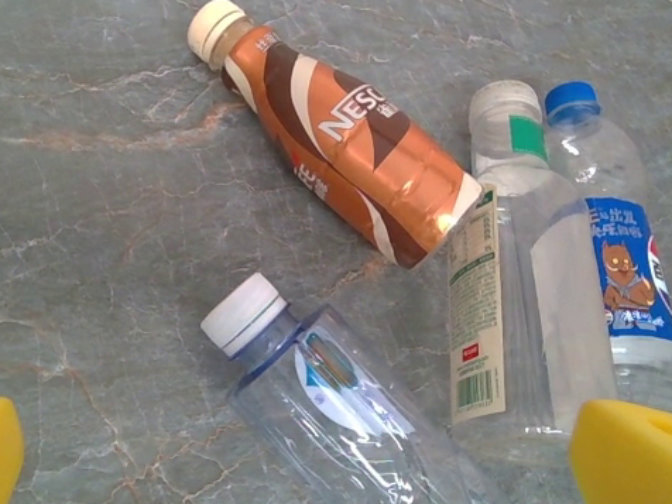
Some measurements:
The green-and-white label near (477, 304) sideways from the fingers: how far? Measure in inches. Right: 3.3 inches.
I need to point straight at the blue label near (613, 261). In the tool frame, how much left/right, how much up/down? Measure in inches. Right: 6.4 inches; down: 2.8 inches.
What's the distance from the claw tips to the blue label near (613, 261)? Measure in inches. 9.9 inches.
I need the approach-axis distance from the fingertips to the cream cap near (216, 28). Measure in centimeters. 21.8 centimeters.
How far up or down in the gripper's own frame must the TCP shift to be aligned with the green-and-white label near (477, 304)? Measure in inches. Down: 2.9 inches.
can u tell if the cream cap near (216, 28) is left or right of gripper Left.
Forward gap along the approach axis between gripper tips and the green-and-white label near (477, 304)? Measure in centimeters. 14.4 centimeters.
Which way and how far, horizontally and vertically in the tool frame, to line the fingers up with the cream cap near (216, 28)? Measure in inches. Left: 1.6 inches; up: 1.5 inches.
